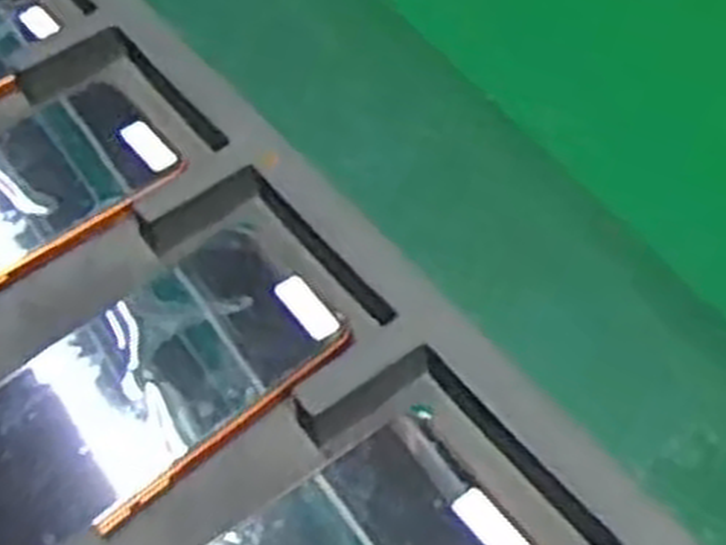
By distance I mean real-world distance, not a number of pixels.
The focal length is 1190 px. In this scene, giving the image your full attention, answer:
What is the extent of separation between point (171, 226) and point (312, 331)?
3.29 inches

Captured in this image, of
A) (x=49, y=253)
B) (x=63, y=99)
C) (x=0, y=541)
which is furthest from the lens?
(x=63, y=99)

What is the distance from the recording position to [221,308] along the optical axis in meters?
0.467

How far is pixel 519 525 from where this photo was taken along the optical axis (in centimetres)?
40.0

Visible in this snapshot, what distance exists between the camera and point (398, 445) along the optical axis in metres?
0.421

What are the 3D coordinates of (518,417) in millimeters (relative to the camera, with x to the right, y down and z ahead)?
(54, 51, 415)

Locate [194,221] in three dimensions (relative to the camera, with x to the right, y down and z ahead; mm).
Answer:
(-71, -21, 496)

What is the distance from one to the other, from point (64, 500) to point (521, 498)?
0.159 metres

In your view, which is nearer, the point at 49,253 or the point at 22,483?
the point at 22,483

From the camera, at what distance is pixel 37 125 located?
553 millimetres

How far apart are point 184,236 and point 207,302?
3.9 cm

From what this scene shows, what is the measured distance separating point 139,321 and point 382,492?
122 mm

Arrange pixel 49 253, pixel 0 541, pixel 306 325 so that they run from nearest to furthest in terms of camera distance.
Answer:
1. pixel 0 541
2. pixel 306 325
3. pixel 49 253

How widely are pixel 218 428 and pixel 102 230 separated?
0.115m

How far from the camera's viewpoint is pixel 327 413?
0.431m

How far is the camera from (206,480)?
1.411 ft

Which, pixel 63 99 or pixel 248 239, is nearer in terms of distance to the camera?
pixel 248 239

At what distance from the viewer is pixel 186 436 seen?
1.422ft

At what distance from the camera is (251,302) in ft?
1.538

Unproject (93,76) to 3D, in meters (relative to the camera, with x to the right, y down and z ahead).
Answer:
(-0.128, -0.093, 0.559)

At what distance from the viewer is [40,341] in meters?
0.473

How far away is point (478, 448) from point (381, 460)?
35 mm

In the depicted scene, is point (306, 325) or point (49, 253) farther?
point (49, 253)
